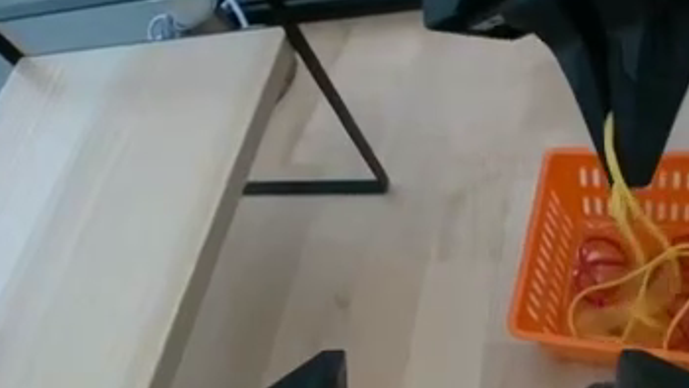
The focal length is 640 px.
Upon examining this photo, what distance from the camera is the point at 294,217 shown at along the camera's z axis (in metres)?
0.474

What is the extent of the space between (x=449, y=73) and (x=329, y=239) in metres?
0.159

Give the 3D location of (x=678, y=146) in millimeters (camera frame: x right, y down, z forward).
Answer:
(207, -30, 379)

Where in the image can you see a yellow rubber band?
(628,215)

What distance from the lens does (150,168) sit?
0.327 meters

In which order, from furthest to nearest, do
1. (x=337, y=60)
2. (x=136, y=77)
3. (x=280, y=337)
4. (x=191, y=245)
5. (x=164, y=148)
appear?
(x=337, y=60), (x=280, y=337), (x=136, y=77), (x=164, y=148), (x=191, y=245)

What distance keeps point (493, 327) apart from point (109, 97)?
25.2 centimetres

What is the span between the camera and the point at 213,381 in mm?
422

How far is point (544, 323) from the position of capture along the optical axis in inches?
12.82

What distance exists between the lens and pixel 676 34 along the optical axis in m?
0.213

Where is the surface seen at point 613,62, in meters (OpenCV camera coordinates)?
(0.093, -0.046, 0.216)

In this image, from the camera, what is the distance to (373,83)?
0.521 m

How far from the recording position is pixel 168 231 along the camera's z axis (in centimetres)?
29.7

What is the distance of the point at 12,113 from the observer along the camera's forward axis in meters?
0.408

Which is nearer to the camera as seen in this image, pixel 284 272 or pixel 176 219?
pixel 176 219

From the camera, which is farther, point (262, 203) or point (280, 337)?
point (262, 203)

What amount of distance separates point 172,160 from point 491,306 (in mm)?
194
